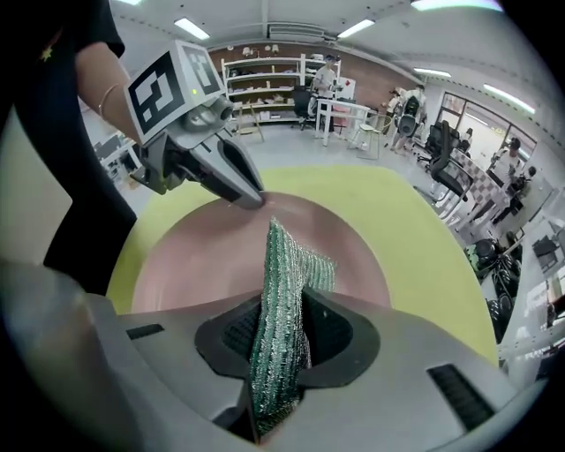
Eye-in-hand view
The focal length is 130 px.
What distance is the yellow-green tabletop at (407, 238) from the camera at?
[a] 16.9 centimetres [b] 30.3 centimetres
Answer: a
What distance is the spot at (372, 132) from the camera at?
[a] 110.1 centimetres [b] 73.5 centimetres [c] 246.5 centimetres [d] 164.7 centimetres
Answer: d
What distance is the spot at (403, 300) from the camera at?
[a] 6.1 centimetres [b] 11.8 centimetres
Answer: b
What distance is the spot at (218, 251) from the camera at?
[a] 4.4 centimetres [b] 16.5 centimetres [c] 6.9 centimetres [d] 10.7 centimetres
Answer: b
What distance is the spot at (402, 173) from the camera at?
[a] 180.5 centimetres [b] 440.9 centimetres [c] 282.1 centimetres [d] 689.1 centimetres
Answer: a
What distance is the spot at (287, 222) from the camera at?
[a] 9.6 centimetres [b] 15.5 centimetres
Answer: b
